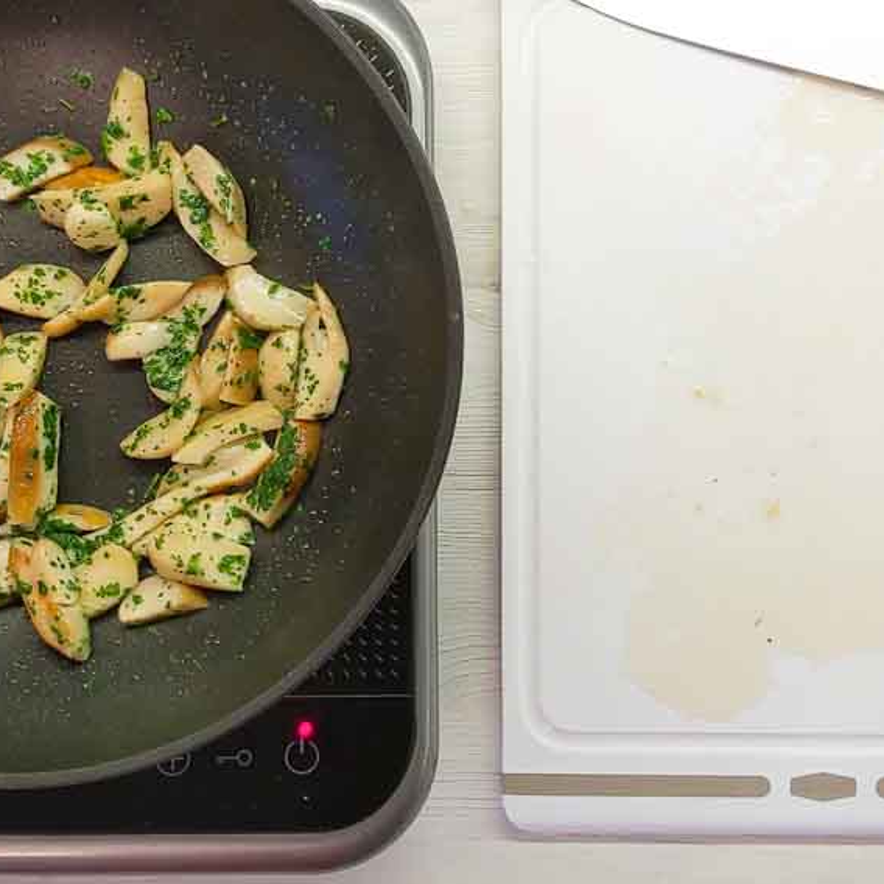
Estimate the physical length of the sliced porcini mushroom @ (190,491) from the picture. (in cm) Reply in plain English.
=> It's about 7 cm long.
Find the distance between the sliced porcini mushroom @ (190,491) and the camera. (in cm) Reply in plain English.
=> Somewhere near 71 cm.
